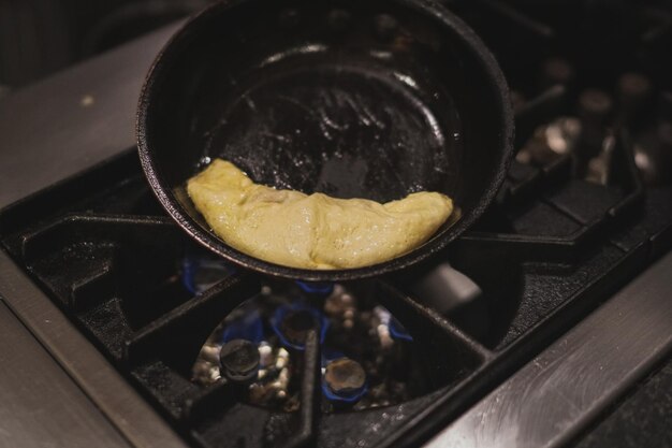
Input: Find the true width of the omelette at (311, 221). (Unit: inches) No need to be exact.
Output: About 2 in.
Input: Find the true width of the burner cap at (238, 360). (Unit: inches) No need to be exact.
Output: About 1 in.
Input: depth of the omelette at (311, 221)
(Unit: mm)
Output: Estimated at 706 mm.
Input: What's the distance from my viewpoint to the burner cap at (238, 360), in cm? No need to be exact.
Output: Close to 67 cm.
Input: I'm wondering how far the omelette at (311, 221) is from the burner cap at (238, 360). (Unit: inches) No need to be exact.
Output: 4 in
